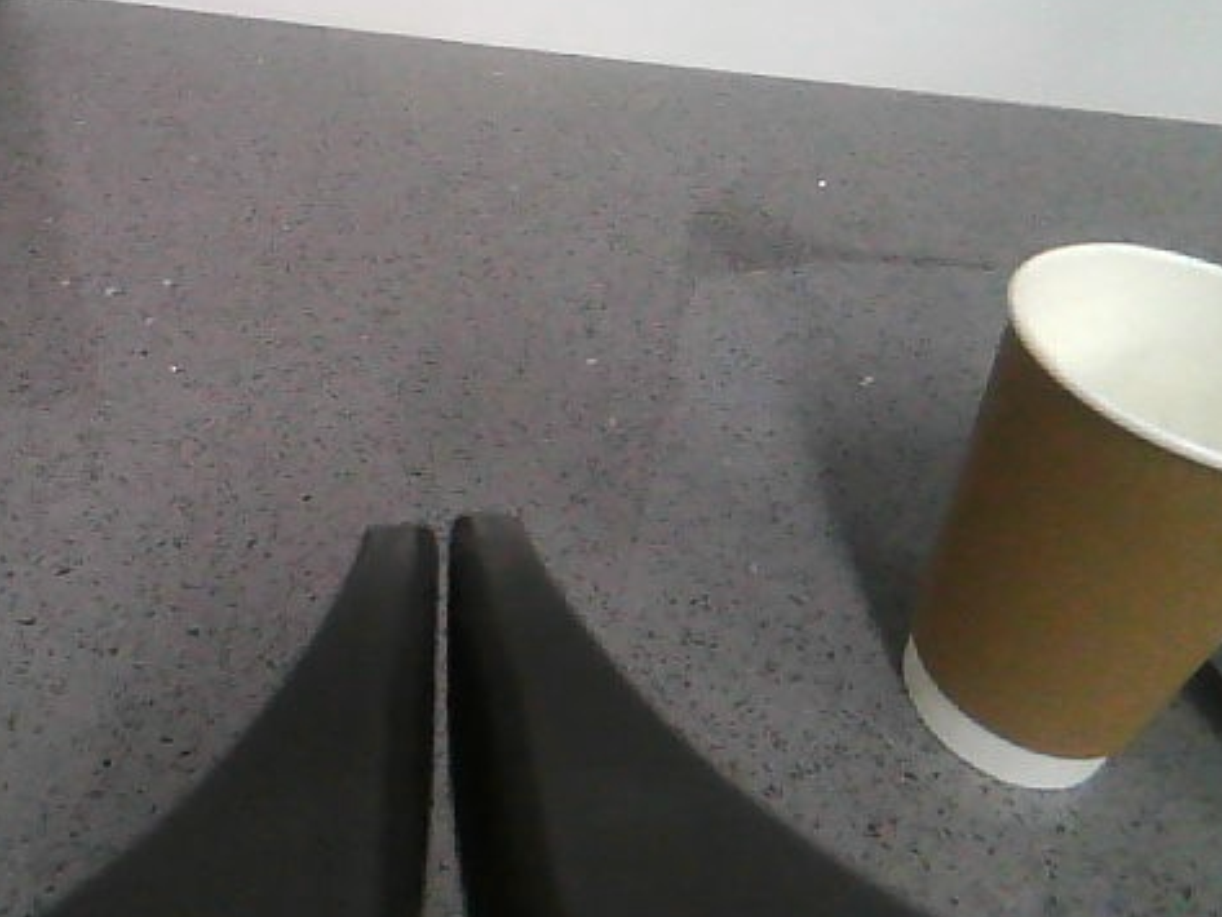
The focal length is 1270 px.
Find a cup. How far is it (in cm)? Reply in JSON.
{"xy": [1114, 533], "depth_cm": 28.6}
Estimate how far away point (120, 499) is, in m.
0.386
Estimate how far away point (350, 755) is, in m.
0.078
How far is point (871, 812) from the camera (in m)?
0.329
